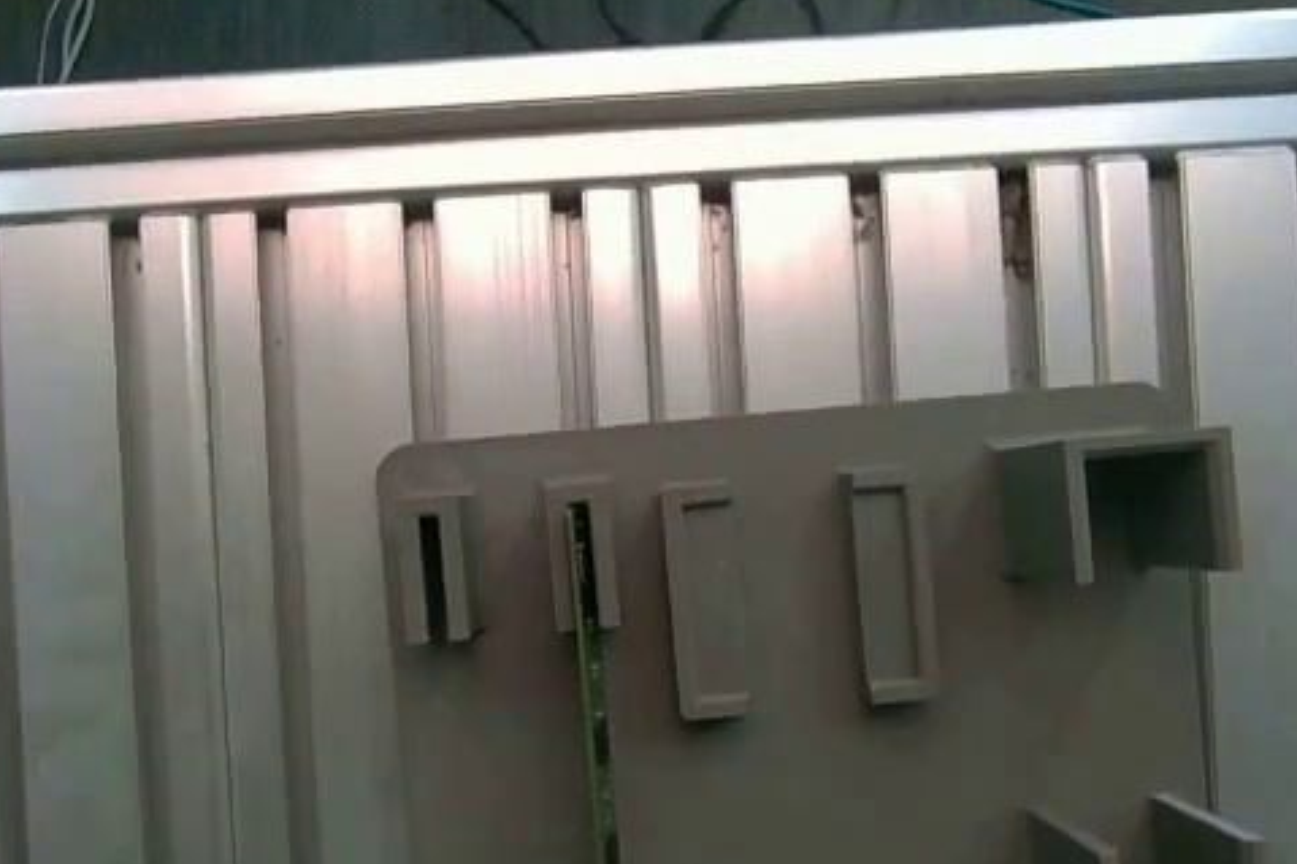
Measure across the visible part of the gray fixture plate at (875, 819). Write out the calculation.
Actual size ≈ 20.6 cm
Opposite edges: (411, 805), (1204, 736)
Size in the image = √((1204 − 411)² + (805 − 736)²) = 796 px
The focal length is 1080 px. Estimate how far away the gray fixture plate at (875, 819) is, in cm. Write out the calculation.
Depth = focal length × actual size ÷ size in the image = 1080 × 20.6 ÷ 796 = 27.9 cm
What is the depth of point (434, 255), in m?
0.291
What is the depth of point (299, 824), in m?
0.286
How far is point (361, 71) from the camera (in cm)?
28.5
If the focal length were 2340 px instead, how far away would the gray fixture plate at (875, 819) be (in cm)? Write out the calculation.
Depth = focal length × actual size ÷ size in the image = 2340 × 20.6 ÷ 796 = 60.6 cm
